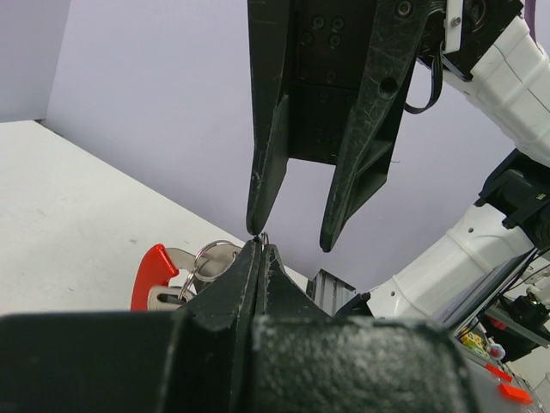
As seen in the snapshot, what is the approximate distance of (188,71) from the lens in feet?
2.253

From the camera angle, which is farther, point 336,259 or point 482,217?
point 336,259

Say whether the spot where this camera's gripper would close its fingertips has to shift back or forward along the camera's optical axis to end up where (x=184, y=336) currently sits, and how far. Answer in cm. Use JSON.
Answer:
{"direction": "back", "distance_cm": 11.1}

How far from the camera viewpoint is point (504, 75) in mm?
267

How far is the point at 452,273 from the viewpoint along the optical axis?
396 mm

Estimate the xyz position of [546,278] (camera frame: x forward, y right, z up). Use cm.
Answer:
(119.8, 98.2, -24.3)

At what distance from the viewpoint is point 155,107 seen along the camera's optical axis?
72.4 centimetres

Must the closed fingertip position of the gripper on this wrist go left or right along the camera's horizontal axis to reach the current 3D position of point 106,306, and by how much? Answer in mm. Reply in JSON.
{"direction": "left", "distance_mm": 211}

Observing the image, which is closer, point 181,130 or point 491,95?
point 491,95

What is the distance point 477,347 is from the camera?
0.860m

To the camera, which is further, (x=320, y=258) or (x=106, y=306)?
(x=320, y=258)

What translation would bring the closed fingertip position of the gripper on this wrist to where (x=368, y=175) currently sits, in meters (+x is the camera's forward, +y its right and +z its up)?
(0.051, 0.061, 0.038)

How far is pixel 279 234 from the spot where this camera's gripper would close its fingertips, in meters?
0.621

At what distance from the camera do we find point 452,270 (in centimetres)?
39.5

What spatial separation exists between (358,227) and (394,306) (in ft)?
1.058

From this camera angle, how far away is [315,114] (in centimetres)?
19.9

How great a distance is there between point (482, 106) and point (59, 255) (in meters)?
0.538

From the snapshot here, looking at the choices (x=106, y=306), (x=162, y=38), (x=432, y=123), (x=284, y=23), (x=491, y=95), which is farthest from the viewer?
(x=162, y=38)

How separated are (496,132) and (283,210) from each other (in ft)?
1.425

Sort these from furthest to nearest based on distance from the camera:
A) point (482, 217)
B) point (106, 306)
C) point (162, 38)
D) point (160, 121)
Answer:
point (160, 121) > point (162, 38) > point (106, 306) > point (482, 217)

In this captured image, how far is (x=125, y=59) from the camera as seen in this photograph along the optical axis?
703 millimetres

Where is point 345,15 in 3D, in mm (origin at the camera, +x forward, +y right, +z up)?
(166, 36, 96)

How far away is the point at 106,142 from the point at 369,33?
74.6cm

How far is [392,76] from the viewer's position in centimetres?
15.4

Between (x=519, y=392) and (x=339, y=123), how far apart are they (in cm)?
83.8

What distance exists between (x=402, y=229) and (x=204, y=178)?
44.4 cm

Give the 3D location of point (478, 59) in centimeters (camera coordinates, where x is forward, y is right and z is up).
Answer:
(24.9, 15.3, 11.2)
